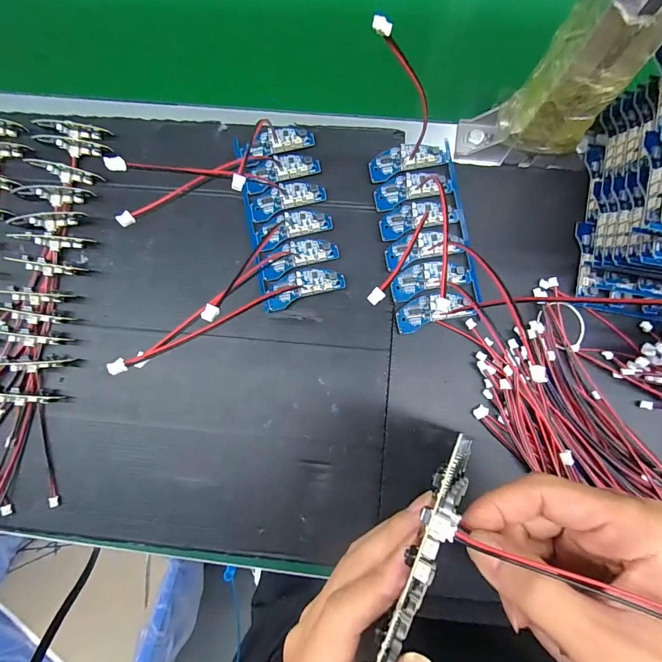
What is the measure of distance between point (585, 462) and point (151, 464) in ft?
1.101

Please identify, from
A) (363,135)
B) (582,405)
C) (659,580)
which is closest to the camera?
(659,580)

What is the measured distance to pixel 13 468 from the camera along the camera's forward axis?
295mm

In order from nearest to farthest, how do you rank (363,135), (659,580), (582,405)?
1. (659,580)
2. (582,405)
3. (363,135)

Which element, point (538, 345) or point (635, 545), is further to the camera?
point (538, 345)

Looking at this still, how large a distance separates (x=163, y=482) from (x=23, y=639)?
99.8cm

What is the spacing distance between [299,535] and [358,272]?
21.4cm

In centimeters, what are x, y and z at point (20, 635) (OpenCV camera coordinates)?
(-72.3, 70.9, 84.8)

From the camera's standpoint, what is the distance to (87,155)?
0.329 meters

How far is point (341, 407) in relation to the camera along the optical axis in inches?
11.53

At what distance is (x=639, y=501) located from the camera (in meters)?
0.144

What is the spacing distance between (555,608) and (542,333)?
0.200m

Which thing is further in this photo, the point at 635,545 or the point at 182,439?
the point at 182,439

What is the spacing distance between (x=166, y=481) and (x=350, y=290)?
212 millimetres

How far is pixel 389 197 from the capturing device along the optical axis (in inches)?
12.07

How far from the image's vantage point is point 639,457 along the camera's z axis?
0.274 m

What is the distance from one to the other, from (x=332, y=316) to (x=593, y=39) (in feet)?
0.757

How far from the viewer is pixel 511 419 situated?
280 mm

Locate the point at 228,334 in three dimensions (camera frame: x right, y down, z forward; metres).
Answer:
(-0.083, 0.003, 0.295)

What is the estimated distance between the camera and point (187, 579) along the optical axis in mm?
746

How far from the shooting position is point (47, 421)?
30.0 centimetres

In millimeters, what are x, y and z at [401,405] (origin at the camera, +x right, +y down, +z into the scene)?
(57, 60, 292)

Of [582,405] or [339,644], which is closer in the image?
[339,644]
